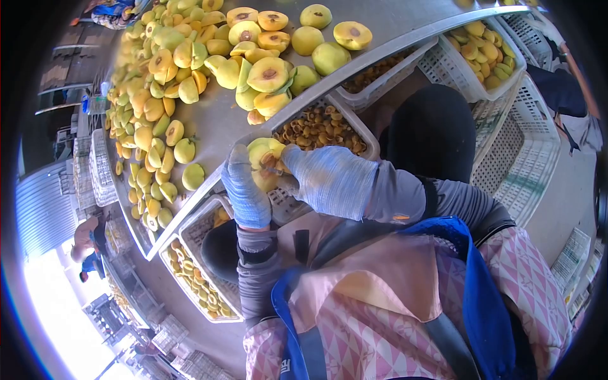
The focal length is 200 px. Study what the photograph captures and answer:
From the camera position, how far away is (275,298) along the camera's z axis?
0.778ft

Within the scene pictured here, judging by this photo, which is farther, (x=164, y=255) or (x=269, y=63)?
(x=164, y=255)

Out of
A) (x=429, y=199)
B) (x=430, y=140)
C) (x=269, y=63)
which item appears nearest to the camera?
(x=429, y=199)

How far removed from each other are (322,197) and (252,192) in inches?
3.26

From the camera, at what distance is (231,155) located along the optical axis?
213mm

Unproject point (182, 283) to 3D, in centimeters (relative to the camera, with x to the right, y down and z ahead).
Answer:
(-76.4, 51.8, 85.8)

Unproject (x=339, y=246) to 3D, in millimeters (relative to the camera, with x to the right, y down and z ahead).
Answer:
(51, 99, 367)

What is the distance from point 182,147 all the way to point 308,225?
37.4cm

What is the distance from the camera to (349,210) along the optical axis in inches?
8.52

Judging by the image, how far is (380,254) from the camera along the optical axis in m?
0.24

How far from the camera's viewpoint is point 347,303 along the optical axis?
0.708ft

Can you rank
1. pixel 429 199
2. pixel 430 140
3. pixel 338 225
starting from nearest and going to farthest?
pixel 429 199 → pixel 430 140 → pixel 338 225

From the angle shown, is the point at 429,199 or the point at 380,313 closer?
the point at 380,313

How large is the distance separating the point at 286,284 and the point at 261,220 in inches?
4.84

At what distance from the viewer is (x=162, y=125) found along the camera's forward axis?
38.7 cm

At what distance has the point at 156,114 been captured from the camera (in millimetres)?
361

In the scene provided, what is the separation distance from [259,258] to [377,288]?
181mm

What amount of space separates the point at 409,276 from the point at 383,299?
0.04 metres

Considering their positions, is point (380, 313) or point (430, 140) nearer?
point (380, 313)

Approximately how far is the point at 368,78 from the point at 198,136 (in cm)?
52.7

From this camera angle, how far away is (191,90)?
33.8 centimetres

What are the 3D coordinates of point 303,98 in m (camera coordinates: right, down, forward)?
(-0.015, -0.154, 0.283)

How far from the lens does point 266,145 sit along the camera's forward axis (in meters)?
0.24
